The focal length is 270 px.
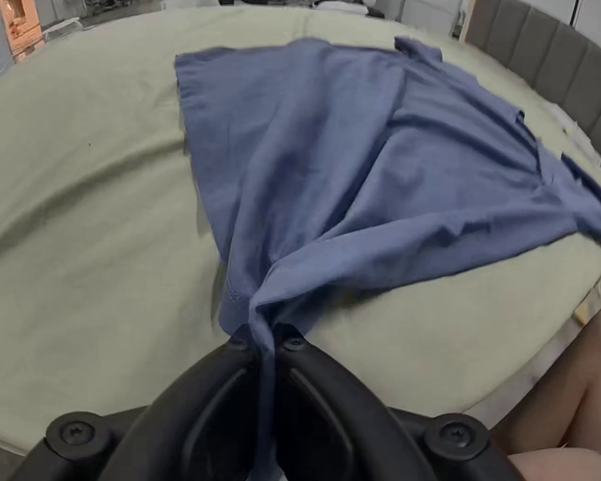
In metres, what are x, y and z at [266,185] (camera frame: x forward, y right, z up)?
(0.154, -0.020, 0.033)

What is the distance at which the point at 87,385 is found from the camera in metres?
0.089

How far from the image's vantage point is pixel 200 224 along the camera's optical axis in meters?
0.151

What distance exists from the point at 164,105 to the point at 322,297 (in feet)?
0.779

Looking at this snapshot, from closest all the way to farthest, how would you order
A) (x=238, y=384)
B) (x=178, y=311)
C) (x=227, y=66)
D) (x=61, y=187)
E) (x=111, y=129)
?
(x=238, y=384), (x=178, y=311), (x=61, y=187), (x=111, y=129), (x=227, y=66)

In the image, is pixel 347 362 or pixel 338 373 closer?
pixel 338 373

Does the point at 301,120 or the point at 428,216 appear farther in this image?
the point at 301,120

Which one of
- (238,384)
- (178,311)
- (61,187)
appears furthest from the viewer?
(61,187)

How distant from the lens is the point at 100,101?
22.3 cm

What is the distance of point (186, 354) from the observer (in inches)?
4.37

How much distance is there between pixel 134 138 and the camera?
188 millimetres

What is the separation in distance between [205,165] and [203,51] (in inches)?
10.63

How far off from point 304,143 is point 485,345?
0.185 metres

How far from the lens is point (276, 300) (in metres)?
0.110

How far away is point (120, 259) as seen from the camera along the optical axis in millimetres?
130

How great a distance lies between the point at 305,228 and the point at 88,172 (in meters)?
0.176

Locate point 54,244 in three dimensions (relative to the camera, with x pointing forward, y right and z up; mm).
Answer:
(123, -160, -8)

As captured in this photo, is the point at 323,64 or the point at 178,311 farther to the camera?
the point at 323,64

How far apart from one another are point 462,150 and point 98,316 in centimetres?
33.3

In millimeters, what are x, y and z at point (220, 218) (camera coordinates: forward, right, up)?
(150, -47, 13)

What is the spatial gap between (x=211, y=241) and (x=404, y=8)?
12.967 ft

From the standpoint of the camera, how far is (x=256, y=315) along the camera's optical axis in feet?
0.345

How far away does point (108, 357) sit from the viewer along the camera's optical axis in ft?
0.328
